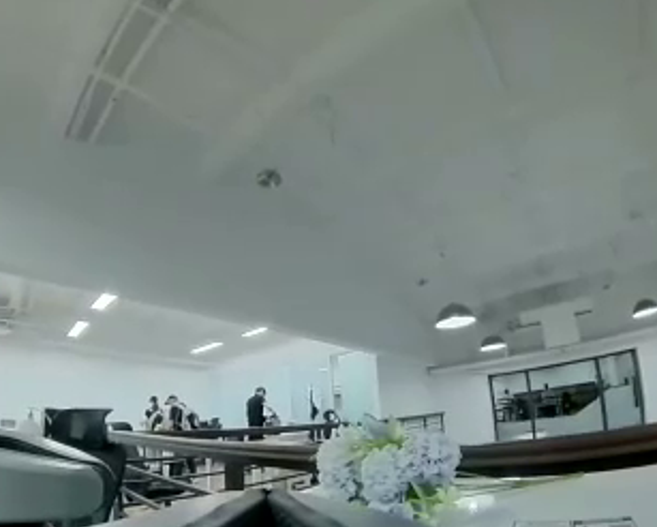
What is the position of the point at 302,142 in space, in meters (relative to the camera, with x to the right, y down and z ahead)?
(-0.211, -1.083, 2.869)

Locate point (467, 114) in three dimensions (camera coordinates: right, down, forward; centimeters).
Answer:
(124.4, -134.0, 279.1)

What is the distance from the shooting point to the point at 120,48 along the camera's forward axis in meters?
1.662

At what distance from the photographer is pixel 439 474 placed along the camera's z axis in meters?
0.194

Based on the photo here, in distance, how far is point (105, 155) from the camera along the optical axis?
2.226 meters

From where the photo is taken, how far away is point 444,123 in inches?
112.58

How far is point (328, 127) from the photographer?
9.164 ft

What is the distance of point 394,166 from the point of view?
3.215 metres

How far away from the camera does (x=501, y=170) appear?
3338 mm

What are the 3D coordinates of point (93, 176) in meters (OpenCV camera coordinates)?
(-1.807, -0.758, 2.153)

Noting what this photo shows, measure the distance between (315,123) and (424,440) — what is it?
2.862m

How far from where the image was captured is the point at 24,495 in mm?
78

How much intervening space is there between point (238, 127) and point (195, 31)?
33.44 inches

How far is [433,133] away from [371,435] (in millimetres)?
3156

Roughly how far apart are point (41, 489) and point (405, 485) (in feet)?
0.738

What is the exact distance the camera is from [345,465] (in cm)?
22.7

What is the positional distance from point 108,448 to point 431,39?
3153 mm
